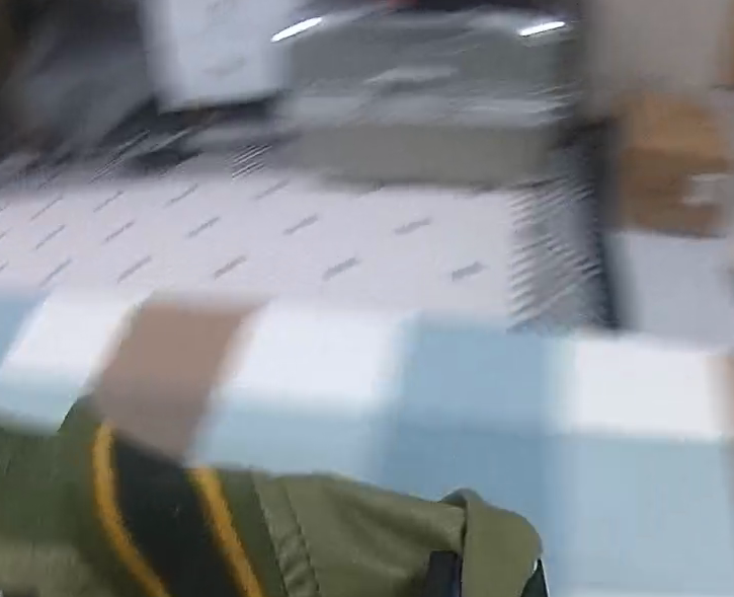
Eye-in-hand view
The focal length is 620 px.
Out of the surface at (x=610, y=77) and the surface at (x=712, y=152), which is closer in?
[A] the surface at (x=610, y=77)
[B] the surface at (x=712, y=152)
B
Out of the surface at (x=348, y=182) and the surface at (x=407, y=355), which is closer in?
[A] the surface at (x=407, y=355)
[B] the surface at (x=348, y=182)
A
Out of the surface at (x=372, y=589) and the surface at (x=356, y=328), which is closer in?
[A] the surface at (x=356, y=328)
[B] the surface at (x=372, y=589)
B
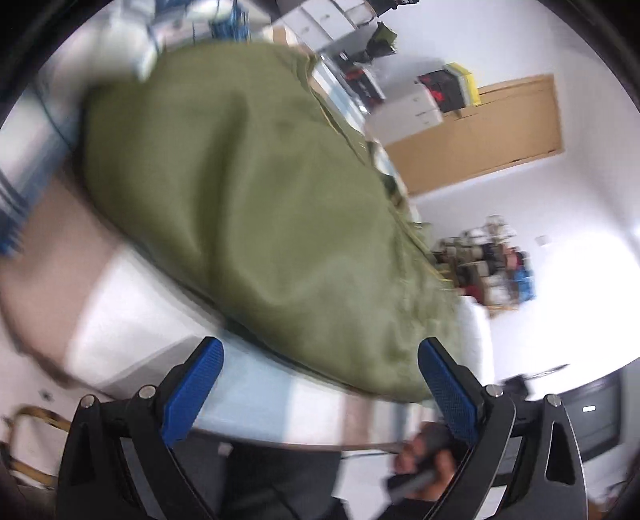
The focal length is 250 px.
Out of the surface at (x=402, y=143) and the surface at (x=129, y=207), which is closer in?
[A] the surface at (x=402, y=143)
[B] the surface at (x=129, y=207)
B
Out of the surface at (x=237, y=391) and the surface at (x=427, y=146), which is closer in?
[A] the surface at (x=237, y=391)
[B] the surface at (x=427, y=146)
A
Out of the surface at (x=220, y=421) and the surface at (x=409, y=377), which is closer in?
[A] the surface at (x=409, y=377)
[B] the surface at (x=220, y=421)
B
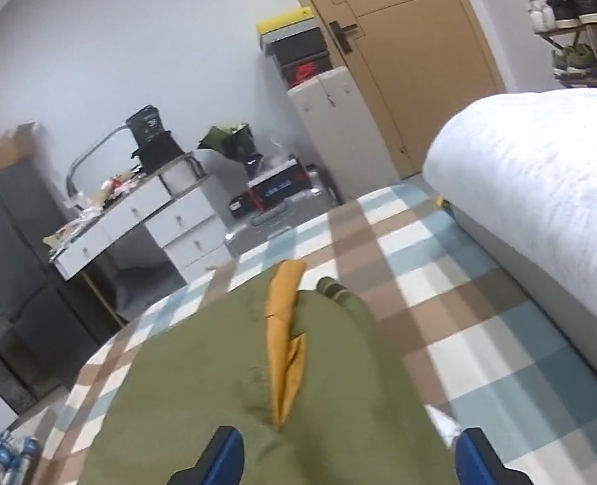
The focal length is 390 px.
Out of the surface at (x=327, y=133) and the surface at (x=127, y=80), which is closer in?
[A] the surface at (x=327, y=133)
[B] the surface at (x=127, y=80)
A
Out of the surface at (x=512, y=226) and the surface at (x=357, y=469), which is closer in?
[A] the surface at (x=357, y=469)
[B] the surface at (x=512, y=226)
A
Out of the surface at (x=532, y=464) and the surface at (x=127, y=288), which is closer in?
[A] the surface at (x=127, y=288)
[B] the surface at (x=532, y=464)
B
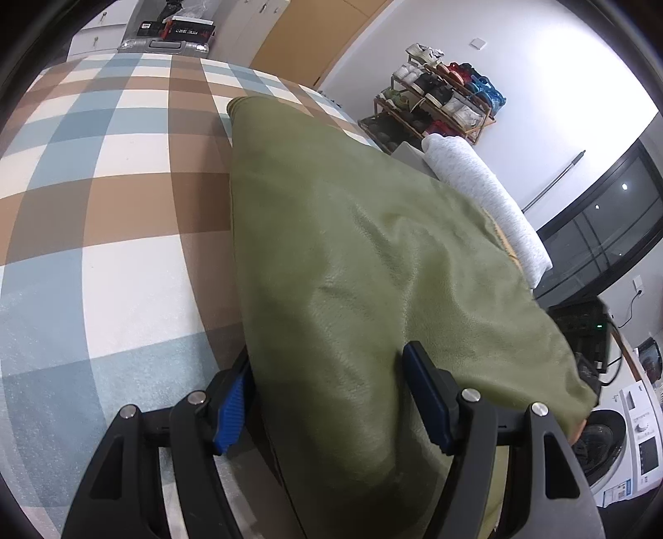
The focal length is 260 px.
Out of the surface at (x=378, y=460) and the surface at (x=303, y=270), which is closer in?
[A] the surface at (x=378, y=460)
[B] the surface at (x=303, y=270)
A
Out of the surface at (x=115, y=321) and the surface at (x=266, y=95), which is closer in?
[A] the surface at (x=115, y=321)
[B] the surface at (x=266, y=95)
A
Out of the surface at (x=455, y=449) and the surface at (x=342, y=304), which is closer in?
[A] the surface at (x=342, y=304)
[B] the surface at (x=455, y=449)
B
